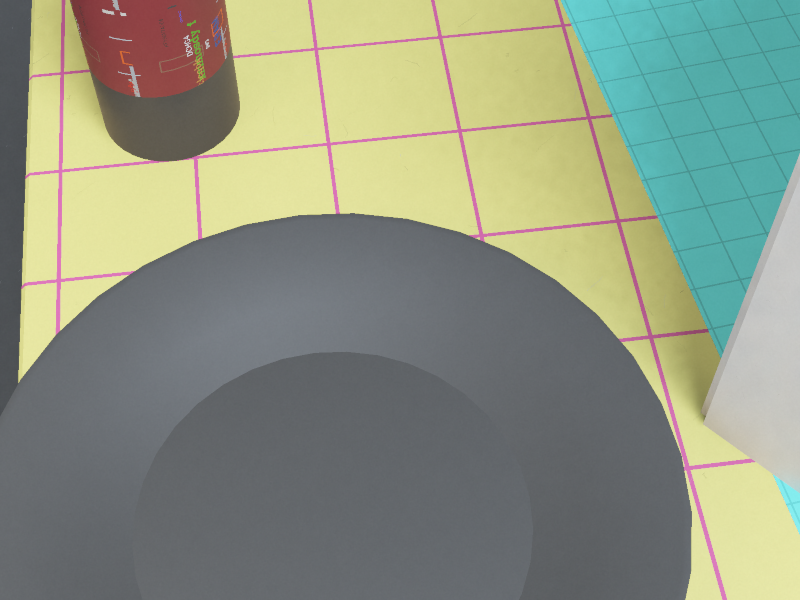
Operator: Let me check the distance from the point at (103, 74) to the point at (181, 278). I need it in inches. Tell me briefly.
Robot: Somewhere around 3.6 in.
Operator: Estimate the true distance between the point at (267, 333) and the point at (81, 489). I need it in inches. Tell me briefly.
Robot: The distance is about 3.6 in.
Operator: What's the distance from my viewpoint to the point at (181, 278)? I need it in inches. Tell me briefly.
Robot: About 19.9 in.
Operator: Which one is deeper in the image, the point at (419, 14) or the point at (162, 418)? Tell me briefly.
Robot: The point at (419, 14) is the more distant one.
